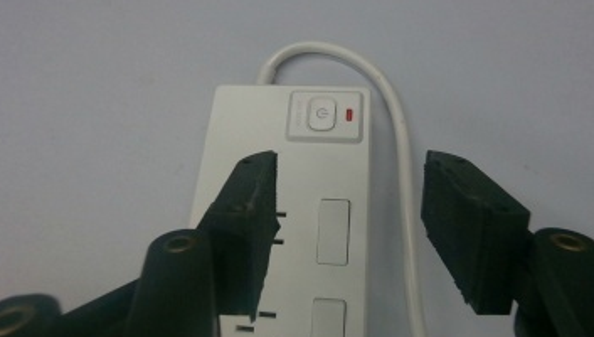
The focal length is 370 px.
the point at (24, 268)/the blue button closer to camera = Blue button not visible.
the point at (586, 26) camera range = 20 centimetres.
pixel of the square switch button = (322, 115)
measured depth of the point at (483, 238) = 7 centimetres.
